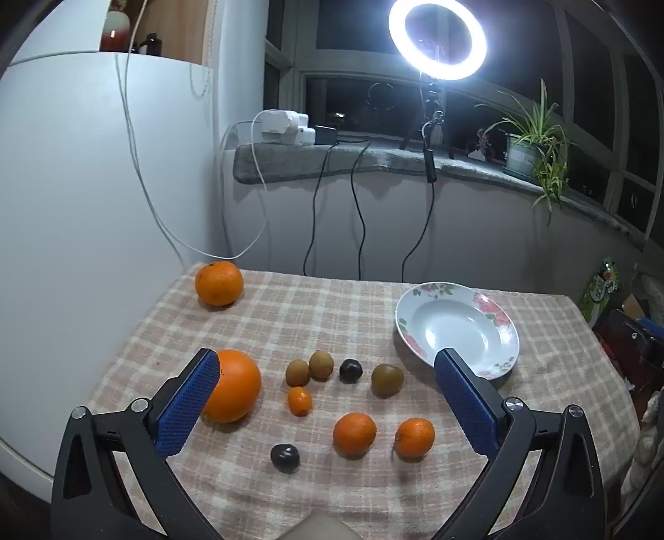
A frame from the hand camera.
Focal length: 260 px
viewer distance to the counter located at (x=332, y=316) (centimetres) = 34.7
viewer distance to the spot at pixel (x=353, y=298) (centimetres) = 38.2
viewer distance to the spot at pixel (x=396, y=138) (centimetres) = 110.1
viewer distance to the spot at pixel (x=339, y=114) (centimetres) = 106.9
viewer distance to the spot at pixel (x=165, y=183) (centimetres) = 34.0
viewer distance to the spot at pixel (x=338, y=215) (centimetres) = 54.7
